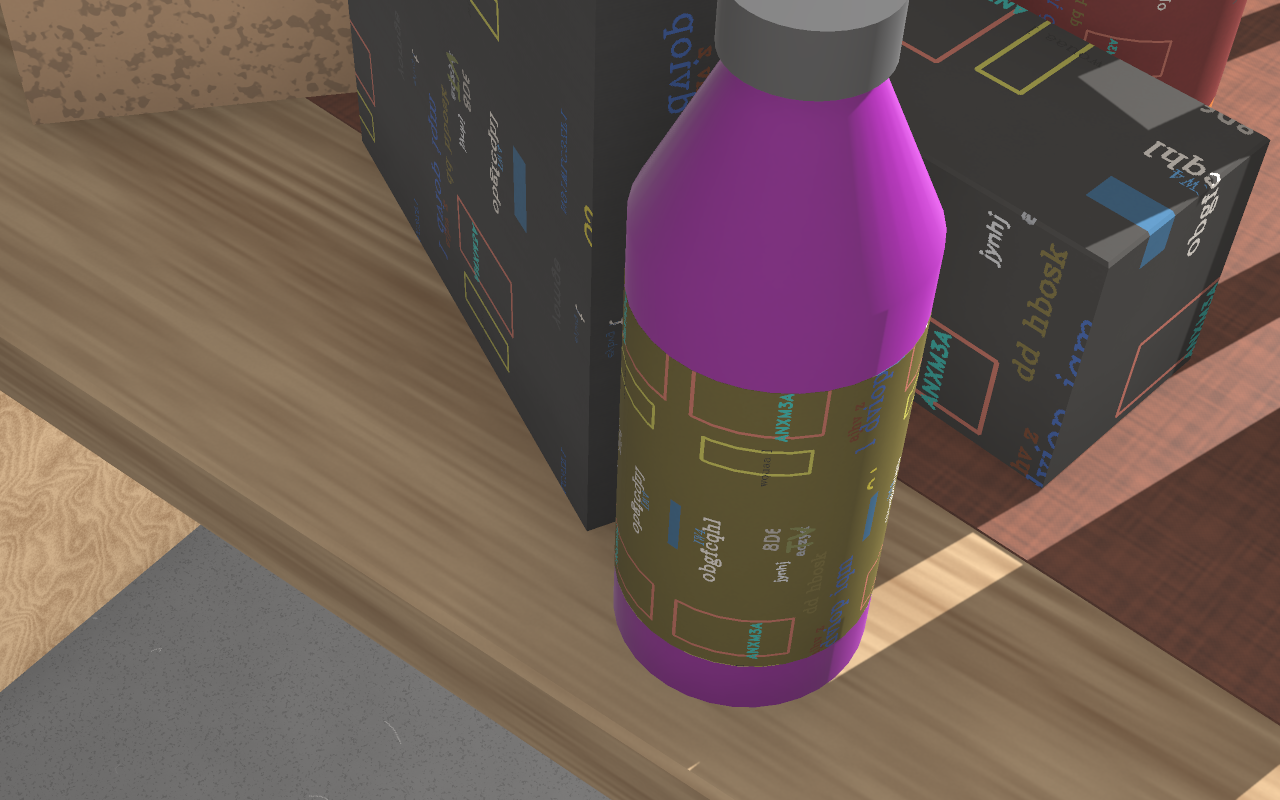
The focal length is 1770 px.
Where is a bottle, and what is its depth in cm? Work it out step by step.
Location: (771, 353)
Edge pixels: (622, 346), (921, 357)
Apparent size = sqrt((921 - 622)**2 + (357 - 346)**2) = 299 px
True size ~ 5.4 cm
Distance = focal length * true size / apparent size = 1770 * 5.4 / 299 = 32.0 cm
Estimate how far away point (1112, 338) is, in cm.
39.4
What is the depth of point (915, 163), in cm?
29.8
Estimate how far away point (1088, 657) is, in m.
0.387
